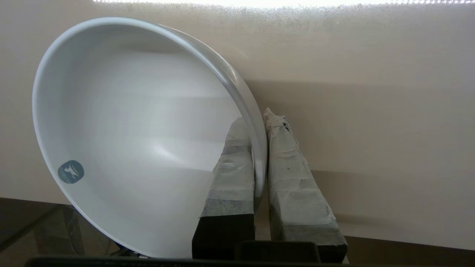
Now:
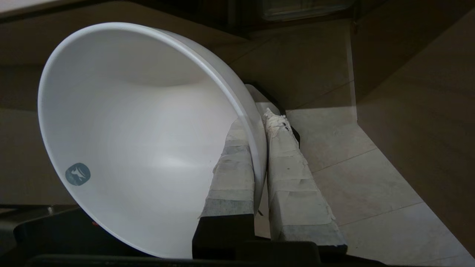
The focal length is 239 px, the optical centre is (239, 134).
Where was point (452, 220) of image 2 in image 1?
out of view
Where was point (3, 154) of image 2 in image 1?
out of view
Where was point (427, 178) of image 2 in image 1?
out of view
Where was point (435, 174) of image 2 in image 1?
out of view
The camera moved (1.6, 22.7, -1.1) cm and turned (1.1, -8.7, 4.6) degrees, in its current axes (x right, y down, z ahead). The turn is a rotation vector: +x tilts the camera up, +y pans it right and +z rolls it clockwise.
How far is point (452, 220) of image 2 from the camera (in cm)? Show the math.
In image 1: out of view, so can't triangulate
Depth by eye ≈ 37.5 cm
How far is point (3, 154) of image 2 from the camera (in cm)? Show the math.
In image 1: out of view, so can't triangulate
Depth by eye ≈ 91.4 cm
